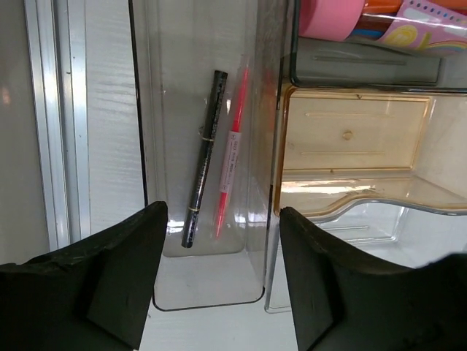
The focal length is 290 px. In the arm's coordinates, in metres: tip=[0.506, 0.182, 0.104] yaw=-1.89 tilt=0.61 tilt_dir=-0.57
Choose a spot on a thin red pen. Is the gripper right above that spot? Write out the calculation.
Thin red pen: pixel (232, 149)
Going straight down, the gripper lands at: (208, 169)
Offset right in the picture ≈ 0.019 m
Offset up in the picture ≈ 0.016 m
Picture right, in the arm's axes = (cos(yaw), sin(yaw)) = (cos(-1.89), sin(-1.89)) = (-0.314, -0.949)
Picture up, in the arm's axes = (-sin(yaw), cos(yaw)) = (0.949, -0.314)
Move = offset right · picture right + offset up · picture up = 0.019 · (-0.314, -0.949) + 0.016 · (0.949, -0.314) = (0.009, -0.023) m
New position = tip + move = (0.506, 0.182) + (0.009, -0.023) = (0.515, 0.159) m
Length of the move = √(0.009² + (-0.023)²) = 0.025 m
Lined up (within 0.02 m)? 0.025 ≥ 0.02, so no
